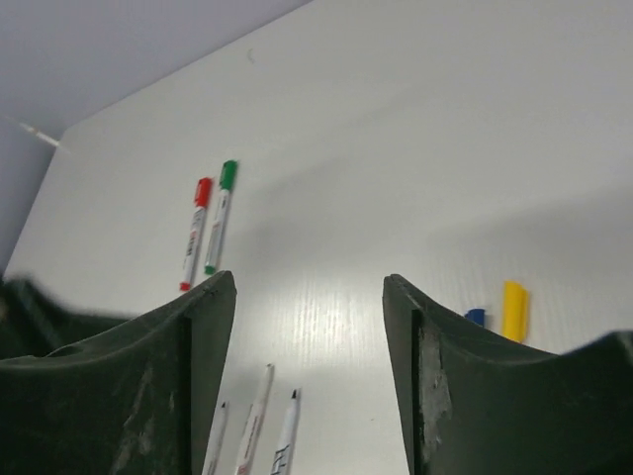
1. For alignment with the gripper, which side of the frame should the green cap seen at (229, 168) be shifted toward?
right
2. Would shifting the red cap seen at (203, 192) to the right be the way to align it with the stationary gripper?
yes
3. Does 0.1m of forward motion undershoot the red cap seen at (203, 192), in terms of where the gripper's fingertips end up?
yes
